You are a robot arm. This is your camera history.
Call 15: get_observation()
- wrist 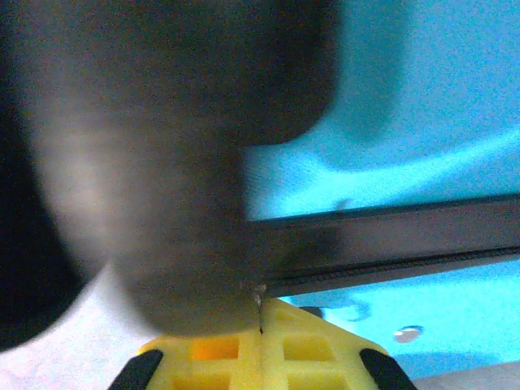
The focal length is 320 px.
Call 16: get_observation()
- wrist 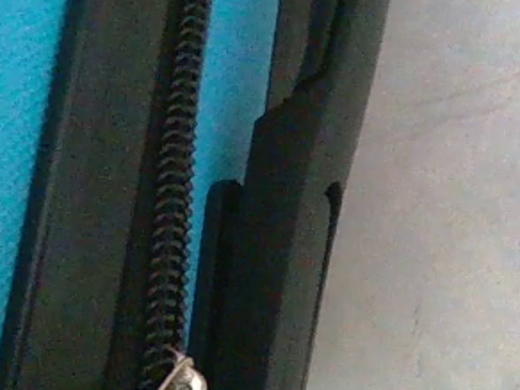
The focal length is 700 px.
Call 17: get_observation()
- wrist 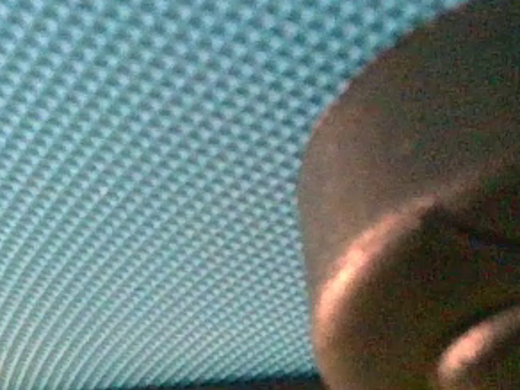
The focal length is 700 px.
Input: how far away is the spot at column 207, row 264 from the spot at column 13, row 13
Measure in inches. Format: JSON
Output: {"value_in": 0.9}
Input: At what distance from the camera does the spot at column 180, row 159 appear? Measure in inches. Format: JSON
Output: {"value_in": 1.8}
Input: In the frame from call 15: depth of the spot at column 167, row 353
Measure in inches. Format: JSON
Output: {"value_in": 2.5}
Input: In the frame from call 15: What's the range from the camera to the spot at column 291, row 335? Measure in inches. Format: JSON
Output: {"value_in": 2.8}
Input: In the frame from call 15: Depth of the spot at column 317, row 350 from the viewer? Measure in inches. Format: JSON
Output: {"value_in": 2.8}
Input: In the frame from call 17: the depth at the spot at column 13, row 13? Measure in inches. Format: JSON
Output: {"value_in": 1.5}
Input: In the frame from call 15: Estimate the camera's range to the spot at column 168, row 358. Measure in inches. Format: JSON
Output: {"value_in": 2.4}
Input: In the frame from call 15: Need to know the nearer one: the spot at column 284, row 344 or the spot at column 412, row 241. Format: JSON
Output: {"value": "spot at column 284, row 344"}
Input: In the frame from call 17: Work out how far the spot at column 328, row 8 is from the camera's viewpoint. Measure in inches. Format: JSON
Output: {"value_in": 1.5}
